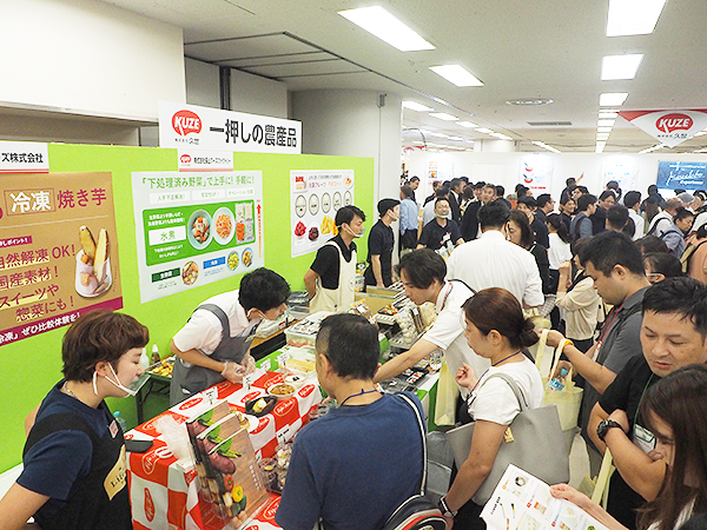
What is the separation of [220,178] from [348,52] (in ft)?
6.98

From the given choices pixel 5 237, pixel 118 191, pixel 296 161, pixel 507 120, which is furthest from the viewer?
pixel 507 120

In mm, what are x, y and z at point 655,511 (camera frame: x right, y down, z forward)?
(879, 718, 1381)

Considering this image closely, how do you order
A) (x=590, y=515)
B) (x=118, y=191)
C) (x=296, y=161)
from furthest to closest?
(x=296, y=161) > (x=118, y=191) > (x=590, y=515)

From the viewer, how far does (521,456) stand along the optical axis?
1.87 metres

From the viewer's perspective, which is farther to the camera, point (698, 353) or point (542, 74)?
point (542, 74)

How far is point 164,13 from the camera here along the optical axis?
3.90 m

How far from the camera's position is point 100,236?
3.26m

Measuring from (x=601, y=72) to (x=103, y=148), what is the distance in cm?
557

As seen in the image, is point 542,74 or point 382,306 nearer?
point 382,306

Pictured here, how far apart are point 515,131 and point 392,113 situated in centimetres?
724

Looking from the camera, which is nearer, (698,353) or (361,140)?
(698,353)

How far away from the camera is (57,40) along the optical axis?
339 cm

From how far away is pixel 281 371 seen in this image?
2.96m

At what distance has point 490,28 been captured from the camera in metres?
4.16

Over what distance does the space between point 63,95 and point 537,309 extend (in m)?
4.54

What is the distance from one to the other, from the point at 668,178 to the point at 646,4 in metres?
12.3

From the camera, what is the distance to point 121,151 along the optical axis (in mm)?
3371

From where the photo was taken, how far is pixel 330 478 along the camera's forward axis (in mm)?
1514

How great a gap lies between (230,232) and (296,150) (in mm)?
1413

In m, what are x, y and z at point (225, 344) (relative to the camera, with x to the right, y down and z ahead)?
(-0.75, 0.47, 2.80)

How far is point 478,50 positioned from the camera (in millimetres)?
4918

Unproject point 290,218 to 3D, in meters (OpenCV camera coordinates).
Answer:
(-0.73, -0.54, 5.47)
